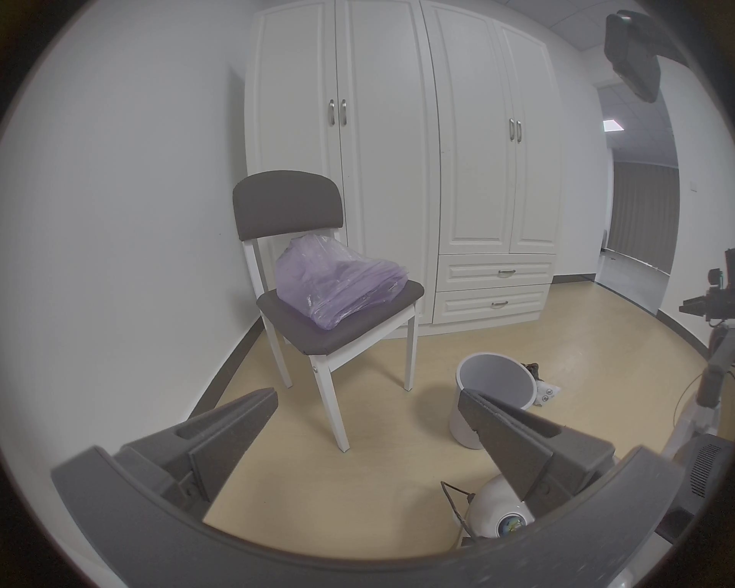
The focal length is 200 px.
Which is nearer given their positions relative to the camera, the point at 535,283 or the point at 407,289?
the point at 407,289

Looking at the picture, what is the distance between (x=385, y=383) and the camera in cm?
76.7

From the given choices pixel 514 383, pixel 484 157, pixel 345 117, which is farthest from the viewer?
pixel 484 157

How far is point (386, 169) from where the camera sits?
0.700m

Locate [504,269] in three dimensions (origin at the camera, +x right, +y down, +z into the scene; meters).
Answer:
(0.706, -0.134, 0.892)

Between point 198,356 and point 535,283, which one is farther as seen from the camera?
point 535,283

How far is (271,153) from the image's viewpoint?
642 millimetres

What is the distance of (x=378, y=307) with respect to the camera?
443 mm

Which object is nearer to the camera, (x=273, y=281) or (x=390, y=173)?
(x=390, y=173)

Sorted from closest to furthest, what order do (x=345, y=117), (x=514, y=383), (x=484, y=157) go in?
(x=514, y=383), (x=345, y=117), (x=484, y=157)

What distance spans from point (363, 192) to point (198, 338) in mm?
881

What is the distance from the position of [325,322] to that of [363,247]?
0.550m

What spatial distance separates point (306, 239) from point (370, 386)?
60.2cm

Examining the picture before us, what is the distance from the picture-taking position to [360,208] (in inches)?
29.91

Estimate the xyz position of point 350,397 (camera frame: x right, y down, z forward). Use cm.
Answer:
(-6.4, 39.5, 71.4)

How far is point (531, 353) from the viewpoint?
2.642 feet

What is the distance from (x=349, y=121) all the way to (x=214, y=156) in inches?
26.23

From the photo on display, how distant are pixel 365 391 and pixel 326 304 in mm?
522

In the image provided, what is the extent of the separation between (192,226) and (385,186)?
0.800m

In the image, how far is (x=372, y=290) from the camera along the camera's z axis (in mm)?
431

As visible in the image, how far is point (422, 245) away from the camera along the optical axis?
83.5 centimetres

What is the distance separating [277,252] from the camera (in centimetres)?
81.0

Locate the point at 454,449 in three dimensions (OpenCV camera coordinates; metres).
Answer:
(0.269, 0.476, 0.484)
